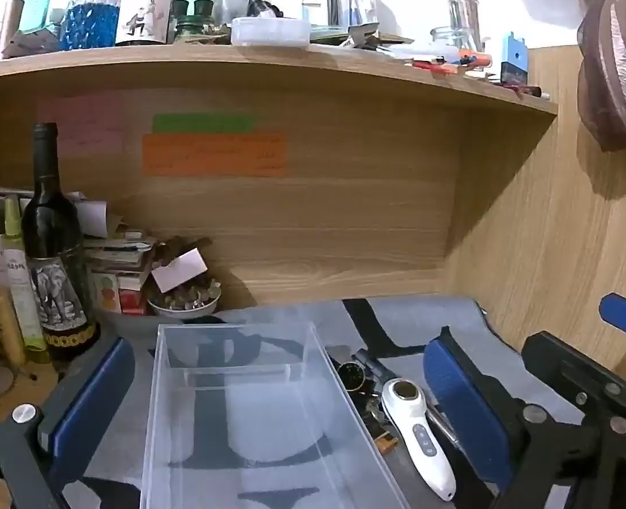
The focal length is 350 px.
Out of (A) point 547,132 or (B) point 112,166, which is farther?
(B) point 112,166

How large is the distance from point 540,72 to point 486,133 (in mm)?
151

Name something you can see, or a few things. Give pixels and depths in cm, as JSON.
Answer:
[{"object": "wooden shelf", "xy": [223, 66], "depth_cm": 27.8}, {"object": "watch", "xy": [352, 376], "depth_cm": 39.5}, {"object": "wine bottle", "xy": [54, 247], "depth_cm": 28.6}]

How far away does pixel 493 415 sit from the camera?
6.9cm

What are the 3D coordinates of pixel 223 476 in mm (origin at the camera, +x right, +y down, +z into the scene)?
(-72, 194, 255)

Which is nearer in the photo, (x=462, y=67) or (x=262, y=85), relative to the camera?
(x=462, y=67)

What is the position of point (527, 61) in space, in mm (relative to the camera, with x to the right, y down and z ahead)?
(319, -271, 384)

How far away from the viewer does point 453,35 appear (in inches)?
15.62

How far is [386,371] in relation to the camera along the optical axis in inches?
15.82

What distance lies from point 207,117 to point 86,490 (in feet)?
1.553

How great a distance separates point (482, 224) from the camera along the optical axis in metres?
0.537

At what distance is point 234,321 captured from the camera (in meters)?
0.480

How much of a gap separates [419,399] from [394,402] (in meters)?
0.027

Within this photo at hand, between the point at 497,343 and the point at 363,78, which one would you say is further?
the point at 497,343

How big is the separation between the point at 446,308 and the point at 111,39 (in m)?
0.584

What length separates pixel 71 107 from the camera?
0.388 m

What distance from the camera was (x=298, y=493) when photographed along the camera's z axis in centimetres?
24.9

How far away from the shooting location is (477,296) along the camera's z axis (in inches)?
21.81
